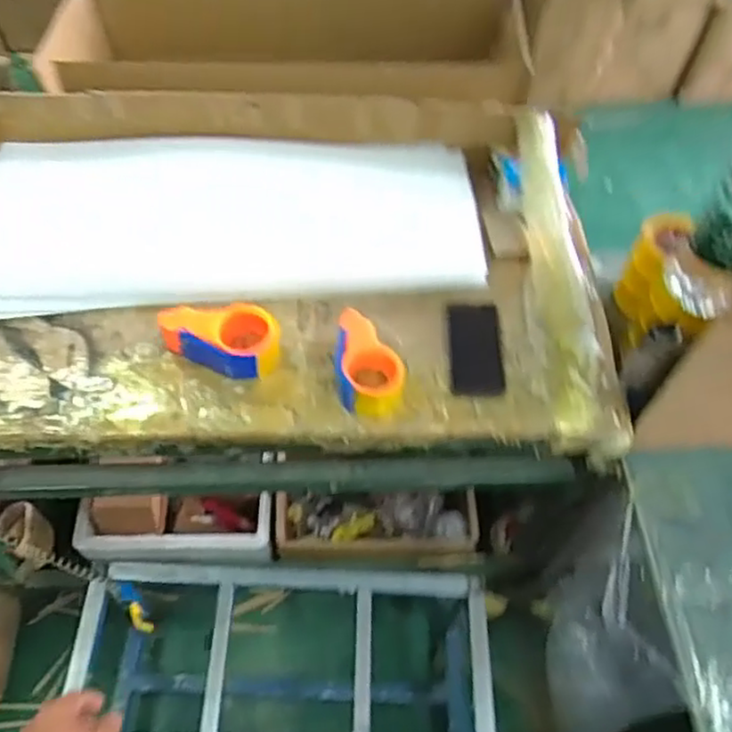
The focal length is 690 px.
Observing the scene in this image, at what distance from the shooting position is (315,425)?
95.1 centimetres

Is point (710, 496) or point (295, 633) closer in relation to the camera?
point (710, 496)

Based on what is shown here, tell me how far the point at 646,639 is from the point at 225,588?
68.0 centimetres

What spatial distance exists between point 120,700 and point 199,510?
393mm

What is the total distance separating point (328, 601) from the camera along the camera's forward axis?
147.9 centimetres

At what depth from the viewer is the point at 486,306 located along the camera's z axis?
1.073m

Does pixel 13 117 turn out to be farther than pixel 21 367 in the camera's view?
Yes

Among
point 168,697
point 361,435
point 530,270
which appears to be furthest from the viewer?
point 168,697

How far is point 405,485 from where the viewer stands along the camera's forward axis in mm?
1066

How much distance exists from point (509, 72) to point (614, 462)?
0.724 m

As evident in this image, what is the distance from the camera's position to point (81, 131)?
111.7cm

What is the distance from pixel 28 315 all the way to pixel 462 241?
665mm

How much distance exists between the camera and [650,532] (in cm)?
96.0

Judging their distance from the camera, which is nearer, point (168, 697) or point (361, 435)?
point (361, 435)

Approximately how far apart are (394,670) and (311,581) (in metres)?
0.419

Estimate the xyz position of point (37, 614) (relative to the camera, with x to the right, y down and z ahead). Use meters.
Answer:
(-0.722, 0.548, 1.518)

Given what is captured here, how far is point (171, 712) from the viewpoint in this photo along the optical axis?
4.578 ft

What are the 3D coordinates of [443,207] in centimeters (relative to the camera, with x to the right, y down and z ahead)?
(12.6, -25.6, 111.9)

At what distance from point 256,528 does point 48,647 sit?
537 millimetres

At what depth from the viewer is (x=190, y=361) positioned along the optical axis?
0.972m

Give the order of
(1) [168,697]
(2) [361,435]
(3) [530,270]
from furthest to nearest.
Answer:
(1) [168,697] > (3) [530,270] > (2) [361,435]

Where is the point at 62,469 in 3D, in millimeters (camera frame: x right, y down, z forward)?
(-467, 160, 1063)

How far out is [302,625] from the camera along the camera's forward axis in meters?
1.483
